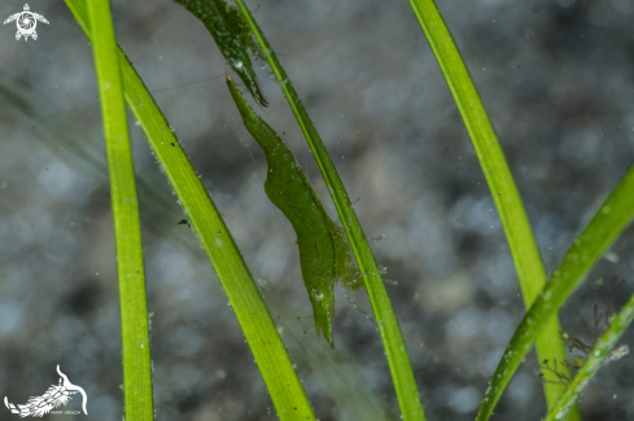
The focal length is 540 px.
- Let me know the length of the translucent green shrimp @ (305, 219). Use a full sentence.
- The physical length of the translucent green shrimp @ (305, 219) comes to roughly 2.4 centimeters.
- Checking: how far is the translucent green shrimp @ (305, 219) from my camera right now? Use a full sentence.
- Along the camera's viewing axis, the translucent green shrimp @ (305, 219) is 4.5 centimeters out.
